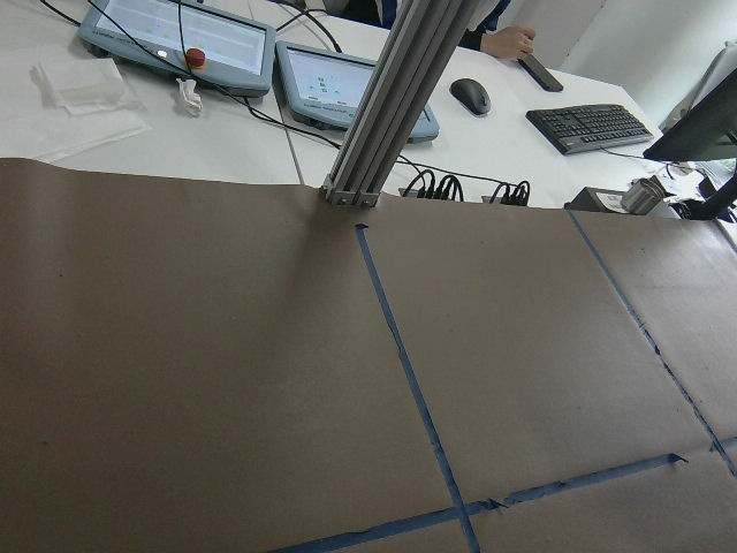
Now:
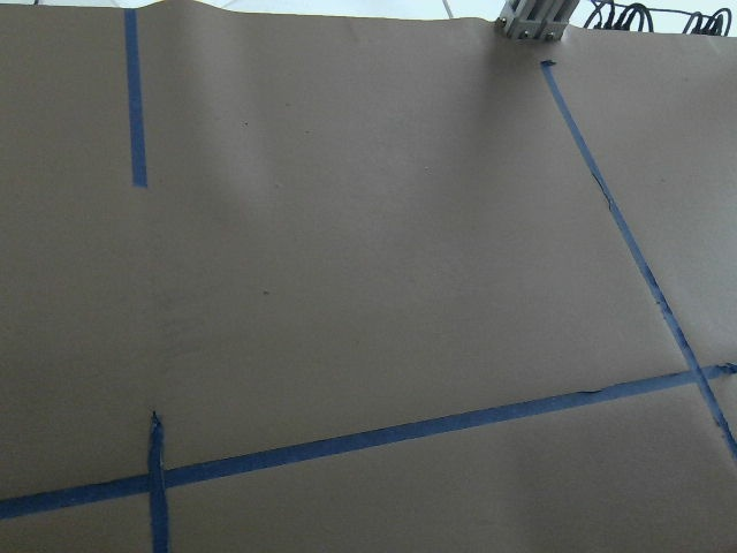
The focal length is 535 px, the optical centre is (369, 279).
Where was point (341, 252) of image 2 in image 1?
[133, 400]
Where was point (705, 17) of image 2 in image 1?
[512, 186]
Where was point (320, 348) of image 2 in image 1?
[92, 497]
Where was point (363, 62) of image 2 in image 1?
[189, 220]
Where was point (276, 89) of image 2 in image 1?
[99, 242]
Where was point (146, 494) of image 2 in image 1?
out of view
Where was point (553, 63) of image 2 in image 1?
[366, 227]
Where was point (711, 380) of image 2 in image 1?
[472, 516]
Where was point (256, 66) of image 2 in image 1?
[82, 220]
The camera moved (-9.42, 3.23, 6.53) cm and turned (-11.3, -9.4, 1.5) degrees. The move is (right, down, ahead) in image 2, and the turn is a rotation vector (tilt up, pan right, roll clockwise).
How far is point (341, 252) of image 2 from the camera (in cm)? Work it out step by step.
Match in image 1: (133, 400)
Lens distortion: small
Without the rotation = (133, 400) rotated by (11.3, 9.4, -1.5) degrees = (238, 293)
Parallax in x = 238 - 341 = -103 px
Pixels from centre = 238 - 369 = -131 px
Depth = (focal length * move right - pixels from centre * move ahead) / parallax = (535 * (-9.42) - (-131) * 6.53) / (-103) = (-5039.7 - (-855.43)) / (-103) = -4184.27 / (-103) = 40.6 cm
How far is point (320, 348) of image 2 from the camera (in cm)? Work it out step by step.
Match in image 1: (92, 497)
Lens distortion: small
Without the rotation = (92, 497) rotated by (11.3, 9.4, -1.5) degrees = (211, 377)
Parallax in x = 211 - 320 = -109 px
Pixels from centre = 211 - 369 = -158 px
Depth = (focal length * move right - pixels from centre * move ahead) / parallax = (535 * (-9.42) - (-158) * 6.53) / (-109) = (-5039.7 - (-1031.74)) / (-109) = -4007.96 / (-109) = 36.8 cm
